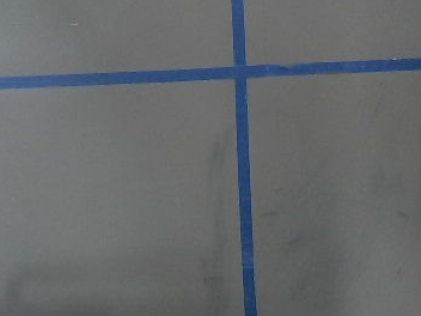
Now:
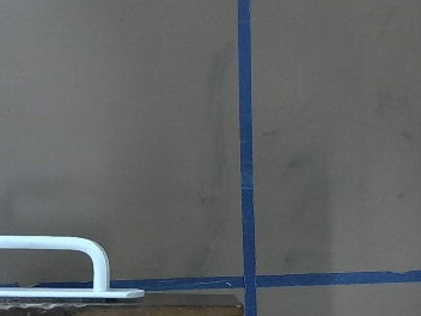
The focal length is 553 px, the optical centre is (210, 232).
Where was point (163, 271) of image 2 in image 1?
out of view
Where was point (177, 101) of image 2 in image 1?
[179, 184]
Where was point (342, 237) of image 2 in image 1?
[343, 314]
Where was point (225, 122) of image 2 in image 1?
[225, 204]
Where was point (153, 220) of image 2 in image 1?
[156, 300]
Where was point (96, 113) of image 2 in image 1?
[100, 197]
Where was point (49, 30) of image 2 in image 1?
[56, 120]
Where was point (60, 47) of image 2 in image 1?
[66, 136]
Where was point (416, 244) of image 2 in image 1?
out of view
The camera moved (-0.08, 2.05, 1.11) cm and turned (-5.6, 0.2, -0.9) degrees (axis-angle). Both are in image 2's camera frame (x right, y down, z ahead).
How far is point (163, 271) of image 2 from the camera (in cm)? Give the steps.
In image 1: out of view, so can't triangulate
Depth by eye ~ 45.8 cm
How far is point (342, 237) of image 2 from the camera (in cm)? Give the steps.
In image 1: (343, 314)
Lens distortion: small
With the camera's turn undone = (343, 314) rotated by (5.6, -0.2, 0.9) degrees = (339, 261)
Shift in y = 261 - 237 = 24 px
Pixels from centre = 261 - 232 = 29 px
Depth = (focal length * move down - pixels from centre * move ahead) / shift = (553 * 2.05 - 29 * 1.11) / 24 = (1133.65 - 32.19) / 24 = 1101.46 / 24 = 45.9 cm
